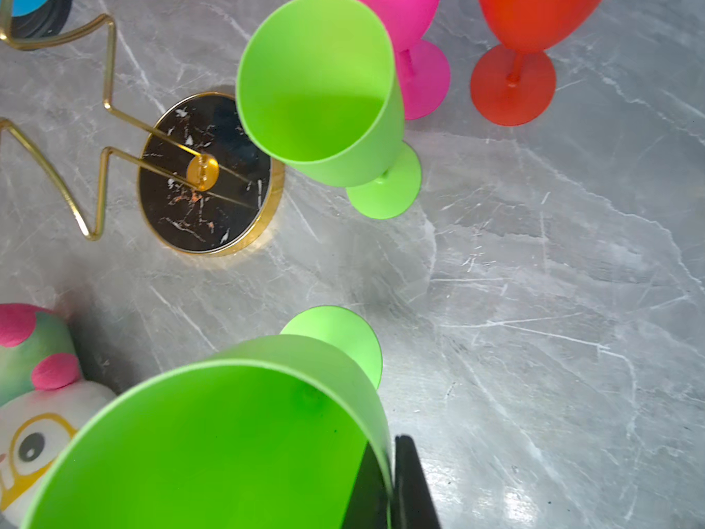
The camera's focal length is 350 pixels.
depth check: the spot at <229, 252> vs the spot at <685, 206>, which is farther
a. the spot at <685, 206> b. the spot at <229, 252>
b
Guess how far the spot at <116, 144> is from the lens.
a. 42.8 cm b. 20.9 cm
a
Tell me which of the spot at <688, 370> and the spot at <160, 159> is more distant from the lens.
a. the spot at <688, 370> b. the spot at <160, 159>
b
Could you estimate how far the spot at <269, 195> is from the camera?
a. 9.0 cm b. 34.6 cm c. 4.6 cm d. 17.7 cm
b
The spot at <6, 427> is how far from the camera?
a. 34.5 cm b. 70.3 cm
a
